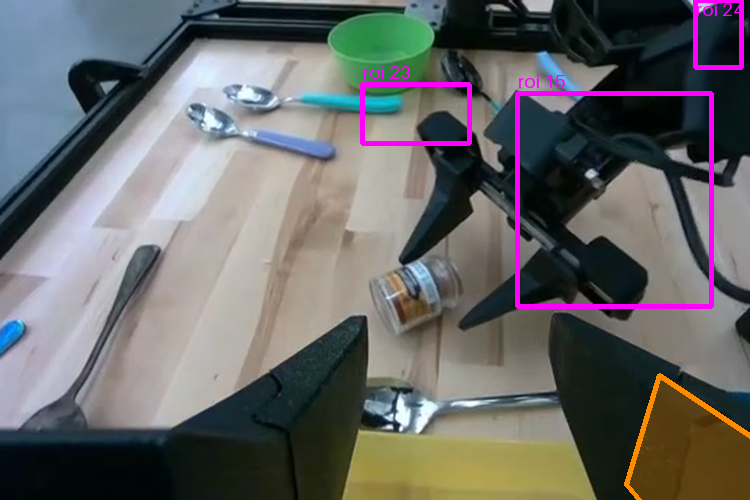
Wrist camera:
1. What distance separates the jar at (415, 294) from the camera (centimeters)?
29.5 centimetres
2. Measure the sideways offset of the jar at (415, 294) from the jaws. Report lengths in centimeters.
1.3 centimetres left
